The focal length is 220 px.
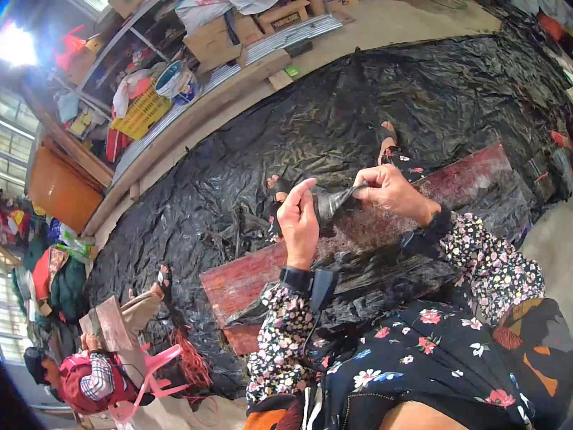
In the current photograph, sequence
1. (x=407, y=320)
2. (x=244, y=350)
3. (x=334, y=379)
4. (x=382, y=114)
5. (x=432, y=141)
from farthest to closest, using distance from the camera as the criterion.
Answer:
(x=382, y=114), (x=432, y=141), (x=244, y=350), (x=407, y=320), (x=334, y=379)

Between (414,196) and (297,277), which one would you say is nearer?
(414,196)

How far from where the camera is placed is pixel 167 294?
111.3 centimetres

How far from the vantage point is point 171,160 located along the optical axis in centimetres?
132.3

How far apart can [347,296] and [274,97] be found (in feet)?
3.749

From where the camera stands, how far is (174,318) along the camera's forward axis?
107.1 centimetres

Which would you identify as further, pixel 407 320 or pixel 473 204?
pixel 473 204

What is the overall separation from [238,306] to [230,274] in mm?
84

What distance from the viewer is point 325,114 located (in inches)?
39.79

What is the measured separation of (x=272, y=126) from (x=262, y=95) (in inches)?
10.43

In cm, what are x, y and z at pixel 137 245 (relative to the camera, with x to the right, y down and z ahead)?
(-107.0, 21.7, 130.3)

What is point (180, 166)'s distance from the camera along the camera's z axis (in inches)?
51.02

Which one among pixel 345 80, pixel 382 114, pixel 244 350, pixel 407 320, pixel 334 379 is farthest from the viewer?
pixel 345 80

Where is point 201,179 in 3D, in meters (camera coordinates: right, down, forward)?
(-0.502, -0.207, 1.211)

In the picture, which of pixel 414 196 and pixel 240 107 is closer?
pixel 414 196

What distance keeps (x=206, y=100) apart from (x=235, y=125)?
0.349 meters

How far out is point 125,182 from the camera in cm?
148.2

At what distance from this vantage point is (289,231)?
342 mm

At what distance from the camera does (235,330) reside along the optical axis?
49.7cm

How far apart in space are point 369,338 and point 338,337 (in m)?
0.158

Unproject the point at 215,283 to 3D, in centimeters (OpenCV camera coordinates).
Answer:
(-18.6, 17.6, 53.2)

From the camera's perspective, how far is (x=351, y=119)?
3.152ft

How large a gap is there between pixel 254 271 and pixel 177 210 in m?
0.946
